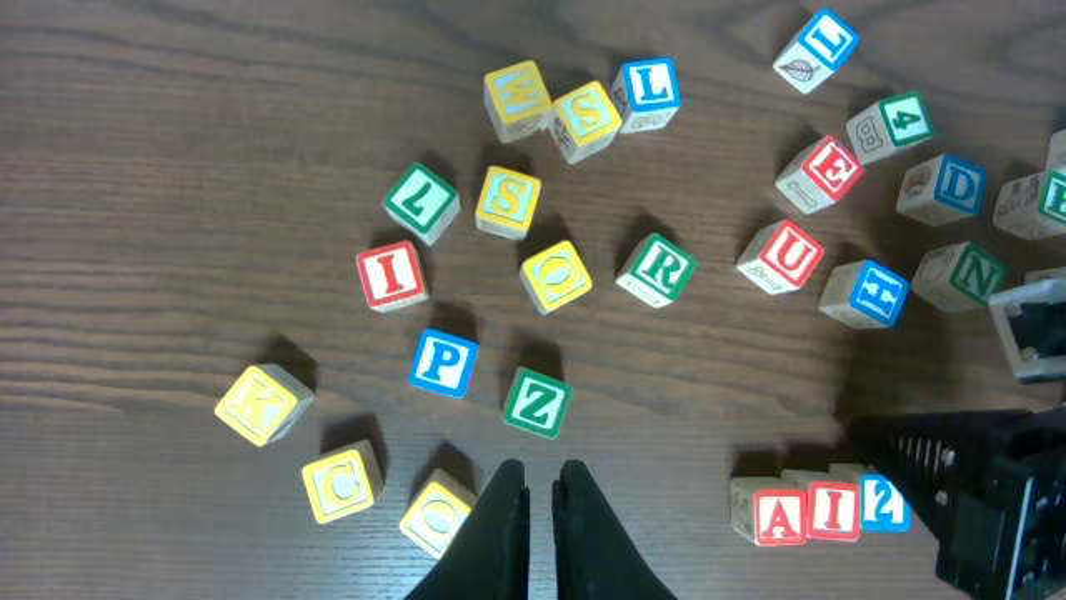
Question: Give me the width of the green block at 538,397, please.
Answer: Approximately 0.031 meters

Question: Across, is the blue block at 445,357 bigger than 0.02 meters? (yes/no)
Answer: Yes

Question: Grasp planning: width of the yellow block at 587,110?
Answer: Approximately 0.029 meters

